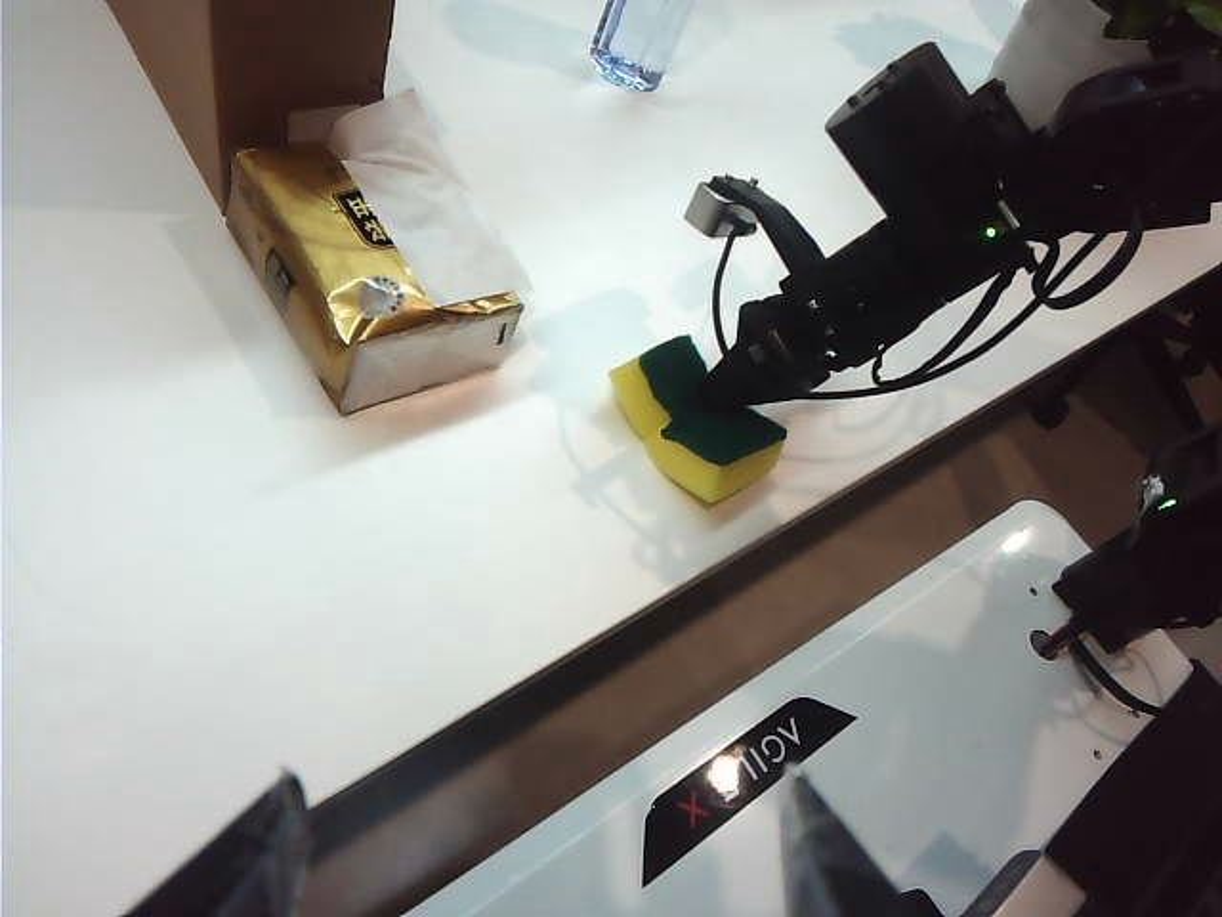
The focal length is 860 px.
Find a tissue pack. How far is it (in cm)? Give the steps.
Pixel: (379, 342)
Edges: (303, 145), (444, 381)
Apparent size = sqrt((444 - 303)^2 + (381 - 145)^2) = 275 px
Actual size: about 14.1 cm
Distance = focal length * actual size / apparent size = 860 * 14.1 / 275 = 44.1 cm
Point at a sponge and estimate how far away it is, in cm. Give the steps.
Pixel: (715, 453)
Edges: (631, 362), (755, 481)
Apparent size = sqrt((755 - 631)^2 + (481 - 362)^2) = 172 px
Actual size: about 10.1 cm
Distance = focal length * actual size / apparent size = 860 * 10.1 / 172 = 50.5 cm
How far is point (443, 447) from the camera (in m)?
0.46
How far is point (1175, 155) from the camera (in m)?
0.35
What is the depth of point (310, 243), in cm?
42.8
